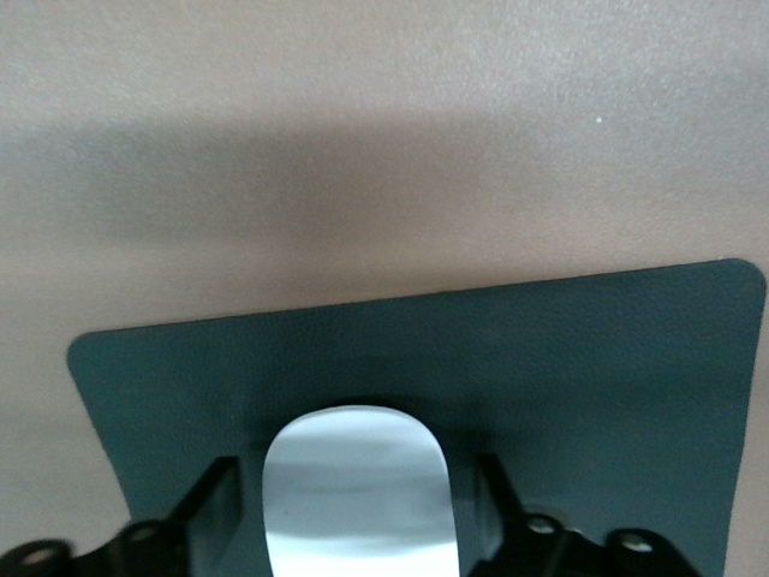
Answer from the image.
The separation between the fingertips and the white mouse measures 1.2 cm.
